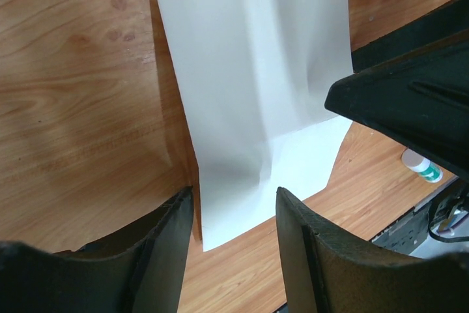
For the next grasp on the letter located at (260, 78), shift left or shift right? right
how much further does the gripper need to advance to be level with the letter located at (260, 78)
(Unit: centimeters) 4 centimeters
